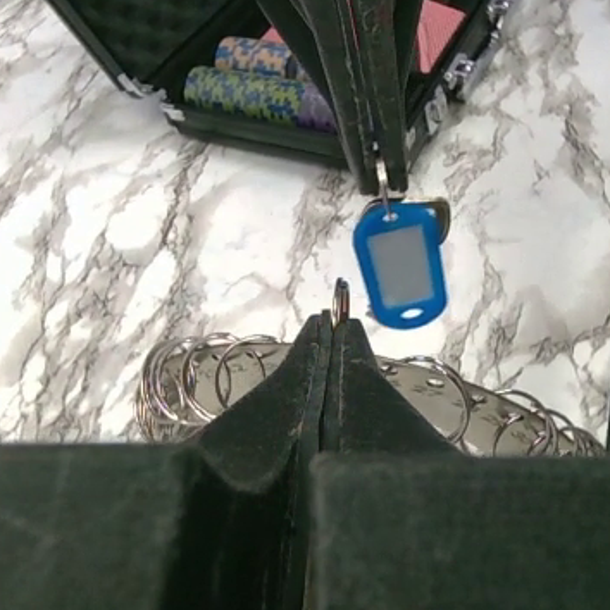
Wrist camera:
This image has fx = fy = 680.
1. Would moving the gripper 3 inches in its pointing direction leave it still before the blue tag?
no
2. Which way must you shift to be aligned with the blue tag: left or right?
right
